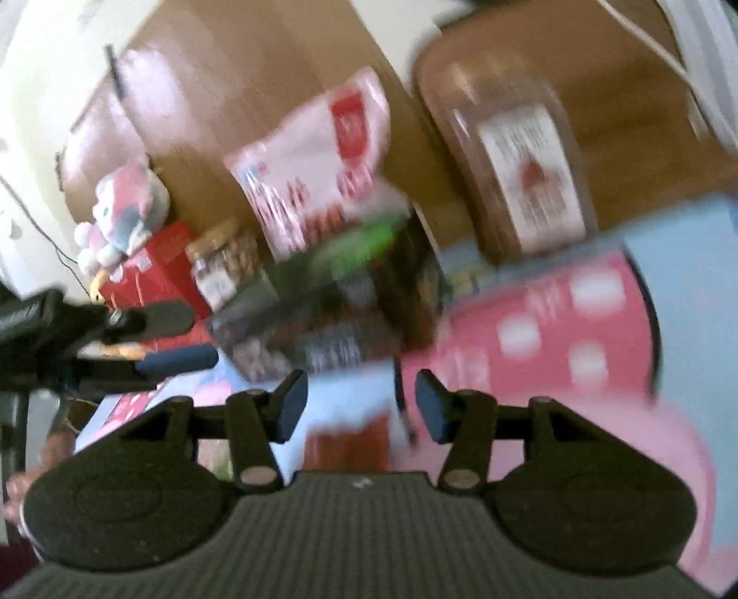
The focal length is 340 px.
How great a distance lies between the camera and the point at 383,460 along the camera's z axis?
0.576 ft

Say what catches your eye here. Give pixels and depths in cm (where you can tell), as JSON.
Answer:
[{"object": "white label", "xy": [521, 161], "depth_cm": 21.6}, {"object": "small nut jar", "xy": [222, 263], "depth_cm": 40.7}, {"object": "plush toy", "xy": [125, 208], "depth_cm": 41.1}, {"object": "brown cardboard wall", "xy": [258, 69], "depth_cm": 36.0}, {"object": "red box", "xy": [162, 272], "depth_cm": 42.1}, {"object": "green band", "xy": [371, 243]}]

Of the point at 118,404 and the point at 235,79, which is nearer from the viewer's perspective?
the point at 235,79

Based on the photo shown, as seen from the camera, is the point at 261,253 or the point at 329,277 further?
the point at 261,253

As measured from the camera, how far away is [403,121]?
0.36 meters

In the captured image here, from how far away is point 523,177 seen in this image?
0.727 feet

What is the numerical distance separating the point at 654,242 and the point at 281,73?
1.439 feet

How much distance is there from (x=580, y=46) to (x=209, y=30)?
0.47m

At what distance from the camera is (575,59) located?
25.1 cm

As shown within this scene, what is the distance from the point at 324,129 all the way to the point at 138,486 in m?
0.39

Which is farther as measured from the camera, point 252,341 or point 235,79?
point 235,79

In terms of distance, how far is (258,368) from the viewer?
305 mm

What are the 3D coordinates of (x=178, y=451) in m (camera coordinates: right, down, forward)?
(-0.037, 0.032, 0.058)

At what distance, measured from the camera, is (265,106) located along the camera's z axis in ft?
1.27

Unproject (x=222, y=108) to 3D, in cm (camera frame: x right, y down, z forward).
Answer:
(-19.4, -26.3, 40.0)

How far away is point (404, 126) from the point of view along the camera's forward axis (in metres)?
0.36

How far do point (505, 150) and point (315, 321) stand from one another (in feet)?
0.62

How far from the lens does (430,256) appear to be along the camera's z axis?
0.30 metres
